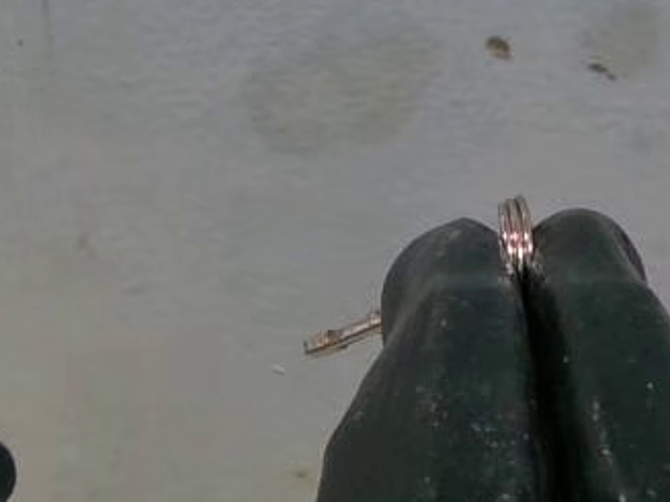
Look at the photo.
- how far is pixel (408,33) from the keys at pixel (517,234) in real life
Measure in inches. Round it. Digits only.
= 8
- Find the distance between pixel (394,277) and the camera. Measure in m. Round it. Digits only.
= 0.09
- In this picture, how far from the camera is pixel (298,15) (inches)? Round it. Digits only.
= 12
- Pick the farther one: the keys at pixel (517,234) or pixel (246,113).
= pixel (246,113)
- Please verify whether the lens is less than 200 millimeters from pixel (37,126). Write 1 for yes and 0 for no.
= 0
